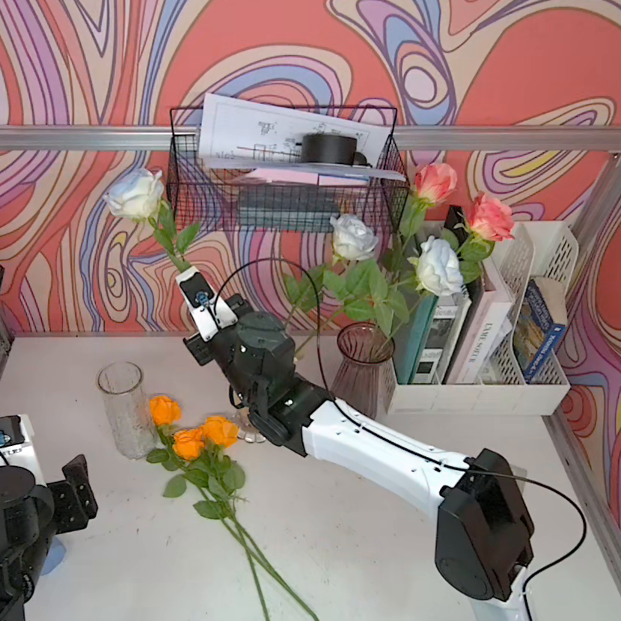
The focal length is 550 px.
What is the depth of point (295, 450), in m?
0.66
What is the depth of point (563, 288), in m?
1.04
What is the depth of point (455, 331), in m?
0.94
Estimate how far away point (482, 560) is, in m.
0.52
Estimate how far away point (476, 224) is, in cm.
77.8
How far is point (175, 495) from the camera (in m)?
0.97
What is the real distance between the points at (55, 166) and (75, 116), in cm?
9.9
